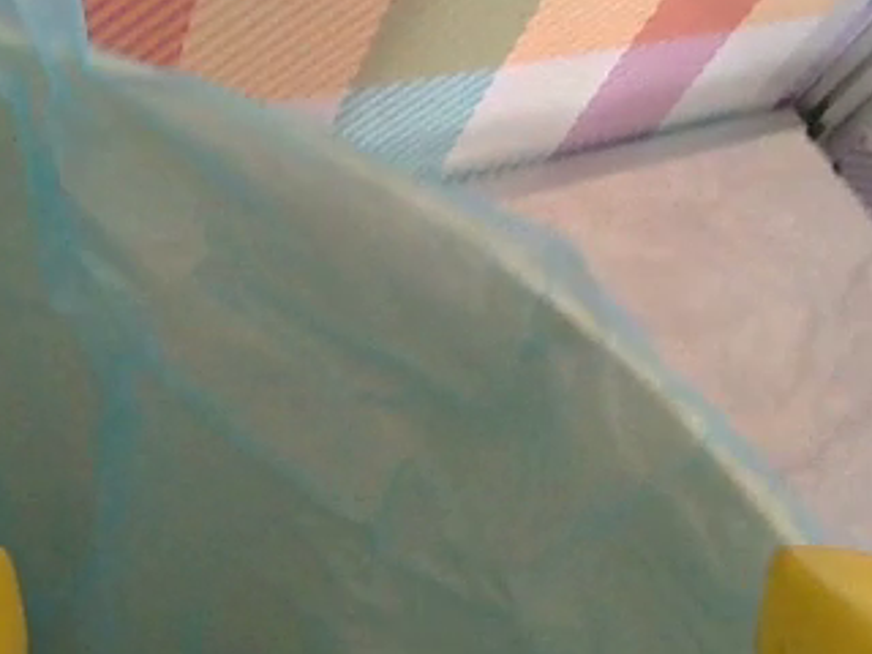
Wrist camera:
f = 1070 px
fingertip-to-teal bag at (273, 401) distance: 6.7 centimetres
